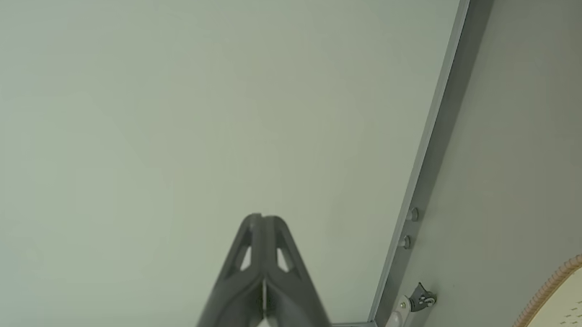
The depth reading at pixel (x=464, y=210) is 785 millimeters.
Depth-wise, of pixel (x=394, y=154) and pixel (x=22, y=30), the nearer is pixel (x=22, y=30).
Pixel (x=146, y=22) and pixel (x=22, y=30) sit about 215 millimeters from each other.
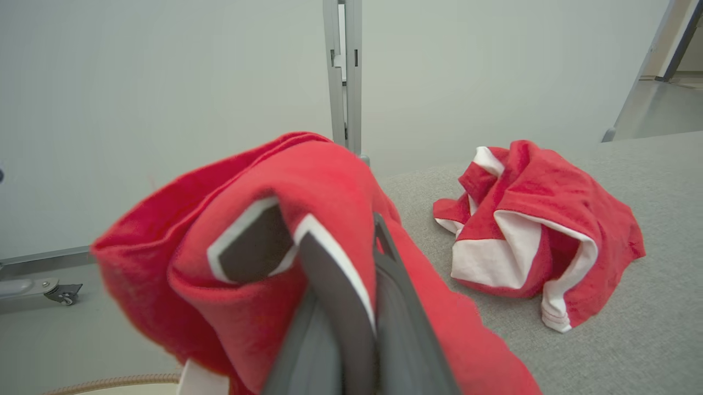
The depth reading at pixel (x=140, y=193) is 669 millimeters.
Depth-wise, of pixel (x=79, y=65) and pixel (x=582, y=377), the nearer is pixel (x=582, y=377).
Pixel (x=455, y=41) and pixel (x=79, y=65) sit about 818 millimeters from each other.
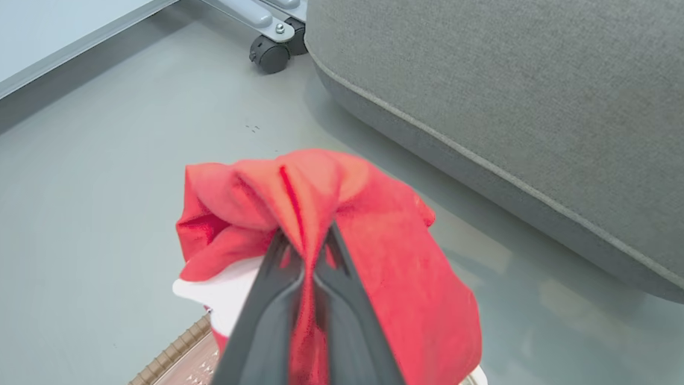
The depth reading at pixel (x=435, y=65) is 359 millimeters.
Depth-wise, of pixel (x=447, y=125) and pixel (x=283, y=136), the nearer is pixel (x=447, y=125).
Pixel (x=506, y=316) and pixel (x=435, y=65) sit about 294 millimeters from each other.
